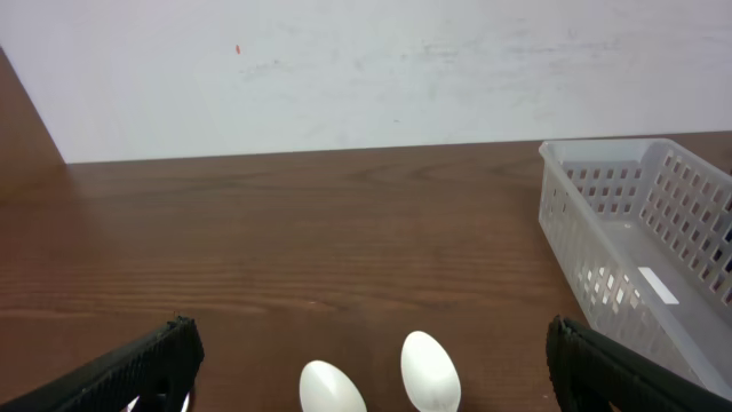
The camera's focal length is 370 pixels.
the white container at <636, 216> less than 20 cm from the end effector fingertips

no

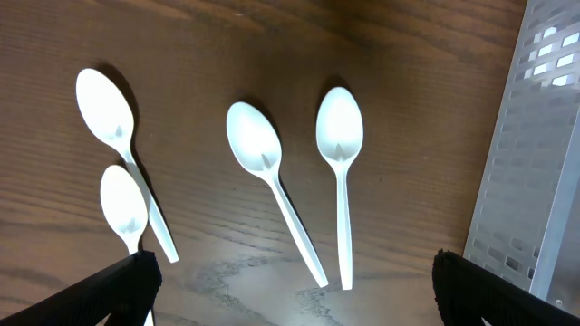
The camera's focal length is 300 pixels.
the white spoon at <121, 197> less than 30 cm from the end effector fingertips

yes

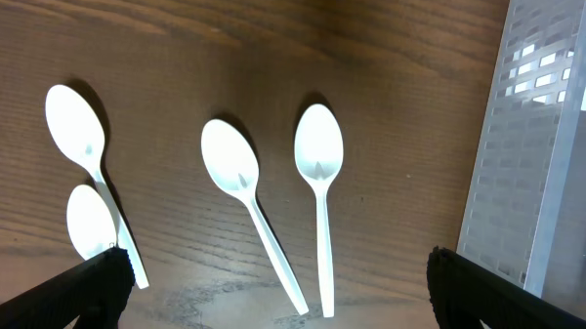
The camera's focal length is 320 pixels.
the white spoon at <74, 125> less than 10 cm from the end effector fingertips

no

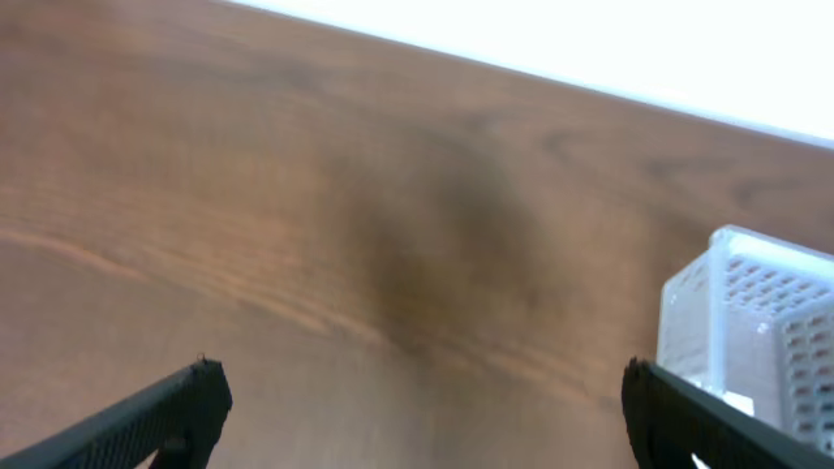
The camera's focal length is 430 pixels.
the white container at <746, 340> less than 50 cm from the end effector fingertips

yes

